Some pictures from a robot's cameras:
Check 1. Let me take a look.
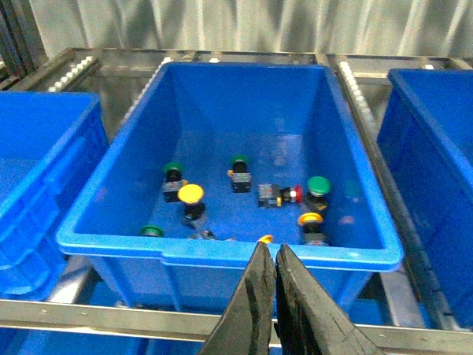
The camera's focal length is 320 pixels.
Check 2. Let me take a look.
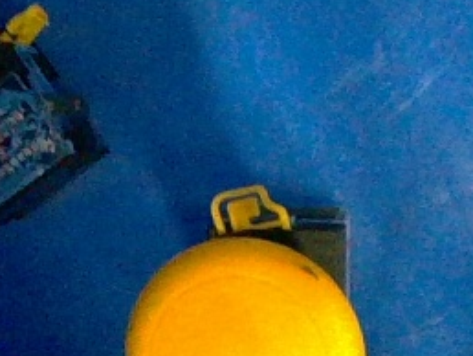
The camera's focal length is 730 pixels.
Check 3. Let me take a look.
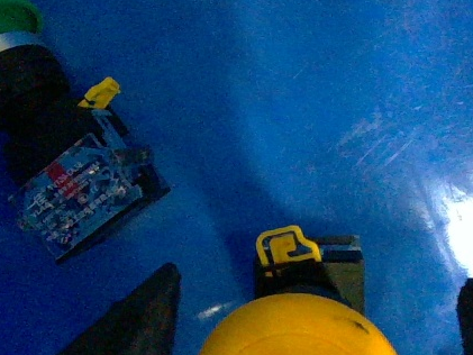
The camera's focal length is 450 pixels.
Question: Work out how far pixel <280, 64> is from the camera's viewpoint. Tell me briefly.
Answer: Approximately 0.148 m.

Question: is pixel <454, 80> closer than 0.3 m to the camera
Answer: yes

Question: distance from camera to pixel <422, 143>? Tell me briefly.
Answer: Somewhere near 0.139 m.

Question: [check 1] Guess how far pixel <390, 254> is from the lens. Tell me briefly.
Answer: About 0.313 m from the camera.

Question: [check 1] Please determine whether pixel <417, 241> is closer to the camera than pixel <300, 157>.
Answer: yes

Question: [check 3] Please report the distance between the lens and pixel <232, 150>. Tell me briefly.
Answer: Roughly 0.148 m from the viewpoint.

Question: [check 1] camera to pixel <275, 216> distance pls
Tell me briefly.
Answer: 0.555 m.

